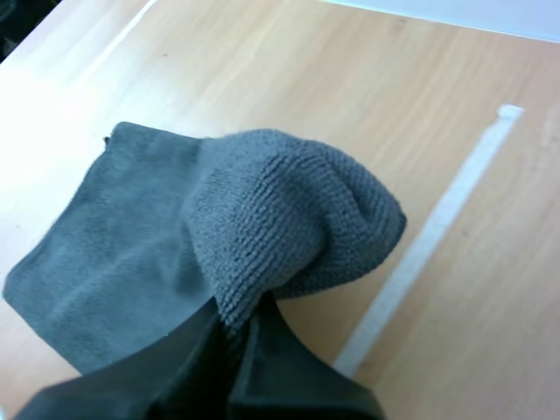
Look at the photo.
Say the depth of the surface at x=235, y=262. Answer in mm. The depth is 95 mm.
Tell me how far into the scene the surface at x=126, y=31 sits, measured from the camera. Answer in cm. Looks like 44.1 cm.
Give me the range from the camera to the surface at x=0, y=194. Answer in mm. Looks like 384 mm.
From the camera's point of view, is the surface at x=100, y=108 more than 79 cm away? no
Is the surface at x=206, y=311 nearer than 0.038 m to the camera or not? no
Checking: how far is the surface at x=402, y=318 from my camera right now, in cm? The depth is 19.2 cm.
